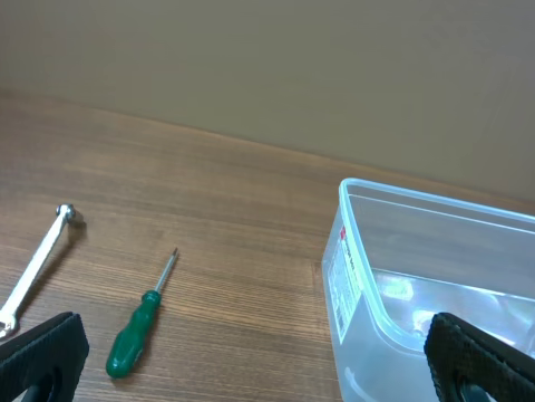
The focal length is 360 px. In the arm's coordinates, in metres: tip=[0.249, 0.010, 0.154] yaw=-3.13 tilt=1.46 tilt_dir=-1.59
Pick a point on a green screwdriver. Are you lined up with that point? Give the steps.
Green screwdriver: at (128, 346)
Going straight down, the gripper lands: below the picture
Offset right in the picture ≈ -0.058 m
Offset up in the picture ≈ 0.092 m
Picture right, in the arm's axes = (cos(yaw), sin(yaw)) = (cos(-3.13), sin(-3.13)) = (-1.000, -0.012)
Picture up, in the arm's axes = (-sin(yaw), cos(yaw)) = (0.012, -1.000)
Move = offset right · picture right + offset up · picture up = -0.058 · (-1.000, -0.012) + 0.092 · (0.012, -1.000) = (0.059, -0.091) m
Goal = tip + move = (0.249, 0.010) + (0.059, -0.091) = (0.308, -0.081) m
Distance to move = √(0.059² + (-0.091)²) = 0.108 m
Lined up (within 0.02 m)? 0.108 ≥ 0.02, so no
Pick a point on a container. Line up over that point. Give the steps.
Container: at (430, 255)
Going straight down, the gripper lands: below the picture
Offset right in the picture ≈ 0.212 m
Offset up in the picture ≈ 0.227 m
Picture right, in the arm's axes = (cos(yaw), sin(yaw)) = (cos(-3.13), sin(-3.13)) = (-1.000, -0.012)
Picture up, in the arm's axes = (-sin(yaw), cos(yaw)) = (0.012, -1.000)
Move = offset right · picture right + offset up · picture up = 0.212 · (-1.000, -0.012) + 0.227 · (0.012, -1.000) = (-0.209, -0.230) m
Goal = tip + move = (0.249, 0.010) + (-0.209, -0.230) = (0.040, -0.220) m
Distance to move = √((-0.209)² + (-0.230)²) = 0.311 m
Already lined up (within 0.02 m)? 0.311 ≥ 0.02, so no
